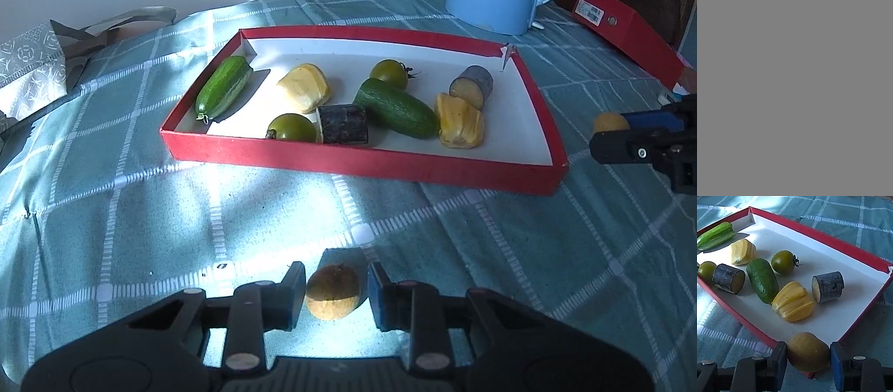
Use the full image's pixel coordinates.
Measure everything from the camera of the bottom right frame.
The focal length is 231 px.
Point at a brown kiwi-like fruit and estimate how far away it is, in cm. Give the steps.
Position in the image: (808, 351)
Opposite edges: (790, 340), (826, 367)
Apparent size = √((826 − 790)² + (367 − 340)²) = 45 px
Actual size ≈ 2.8 cm
Depth = focal length × actual size / apparent size = 231 × 2.8 / 45 = 14.4 cm
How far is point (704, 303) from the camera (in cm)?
29.9
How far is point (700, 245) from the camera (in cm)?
36.4
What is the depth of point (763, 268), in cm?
29.8
